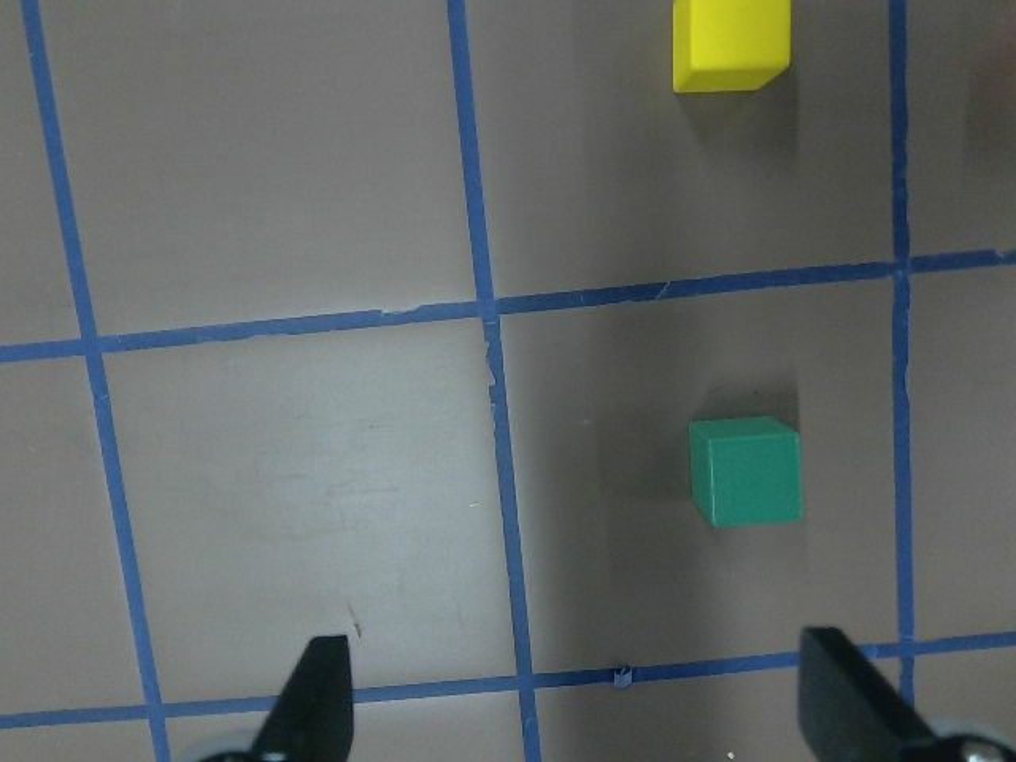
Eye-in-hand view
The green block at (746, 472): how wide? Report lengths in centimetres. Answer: 6.0 centimetres
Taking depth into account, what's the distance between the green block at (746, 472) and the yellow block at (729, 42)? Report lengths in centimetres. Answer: 22.0 centimetres
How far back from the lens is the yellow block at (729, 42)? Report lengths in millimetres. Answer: 365 millimetres
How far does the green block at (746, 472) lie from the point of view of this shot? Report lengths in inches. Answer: 15.6 inches
